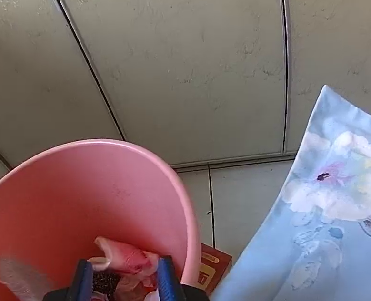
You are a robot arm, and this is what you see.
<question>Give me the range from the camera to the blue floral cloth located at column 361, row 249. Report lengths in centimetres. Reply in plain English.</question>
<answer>The distance between the lens and the blue floral cloth located at column 361, row 249 is 15.1 centimetres.</answer>
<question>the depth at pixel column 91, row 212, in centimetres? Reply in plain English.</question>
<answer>The distance from the camera to pixel column 91, row 212 is 31.2 centimetres.</answer>
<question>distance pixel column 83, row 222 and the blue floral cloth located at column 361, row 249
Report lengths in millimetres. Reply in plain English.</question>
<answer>The Euclidean distance from pixel column 83, row 222 to the blue floral cloth located at column 361, row 249 measures 283 millimetres.</answer>
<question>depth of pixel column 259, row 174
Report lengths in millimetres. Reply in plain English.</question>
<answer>Measured from the camera, pixel column 259, row 174 is 780 millimetres away.</answer>
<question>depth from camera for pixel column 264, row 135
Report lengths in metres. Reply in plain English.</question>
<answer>The distance between the lens and pixel column 264, row 135 is 0.711 metres.</answer>
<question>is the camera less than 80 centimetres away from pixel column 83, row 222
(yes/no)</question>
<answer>yes</answer>
